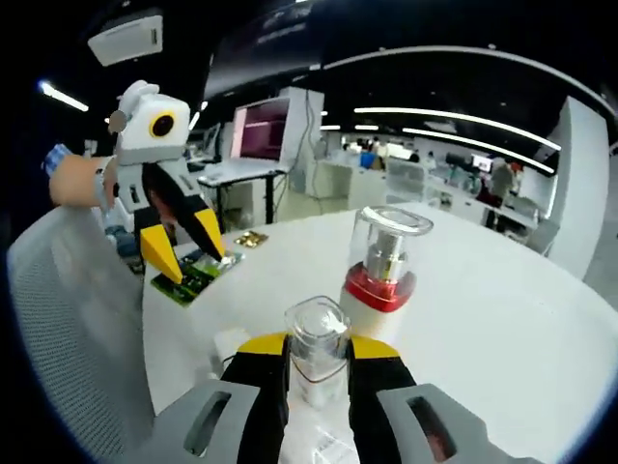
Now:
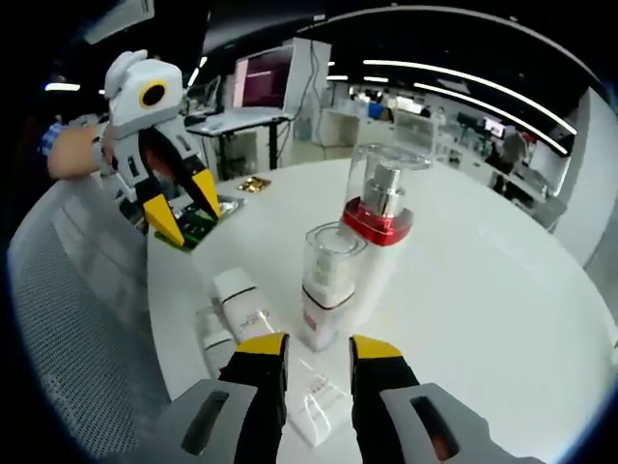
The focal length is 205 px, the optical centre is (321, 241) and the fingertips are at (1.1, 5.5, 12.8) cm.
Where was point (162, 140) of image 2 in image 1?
[165, 177]
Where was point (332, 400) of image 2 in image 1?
[340, 456]
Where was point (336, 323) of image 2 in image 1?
[329, 389]
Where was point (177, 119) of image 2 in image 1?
[180, 160]
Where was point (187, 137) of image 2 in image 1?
[190, 178]
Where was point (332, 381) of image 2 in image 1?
[340, 439]
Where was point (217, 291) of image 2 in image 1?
[217, 349]
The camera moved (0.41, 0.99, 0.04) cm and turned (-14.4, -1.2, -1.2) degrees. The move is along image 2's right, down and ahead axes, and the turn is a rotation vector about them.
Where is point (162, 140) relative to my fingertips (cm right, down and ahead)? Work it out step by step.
Same point in image 1: (165, 177)
Lens distortion: too large to triangulate
Depth ≈ 13.9 cm
Right of the camera ≈ -15.8 cm
Down from the camera ≈ -10.0 cm
Offset = (right, down, depth) − fingertips = (-15.8, -10.0, 13.9) − (1.1, 5.5, 12.8) = (-16.9, -15.5, 1.1) cm
Between the fingers? no
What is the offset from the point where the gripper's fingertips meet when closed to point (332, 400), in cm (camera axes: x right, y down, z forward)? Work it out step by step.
Same point in image 1: (340, 456)
Lens distortion: too large to triangulate
Depth ≈ 13.4 cm
Right of the camera ≈ 0.9 cm
Down from the camera ≈ 13.4 cm
Offset = (right, down, depth) − fingertips = (0.9, 13.4, 13.4) − (1.1, 5.5, 12.8) = (-0.2, 7.9, 0.6) cm
Between the fingers? no
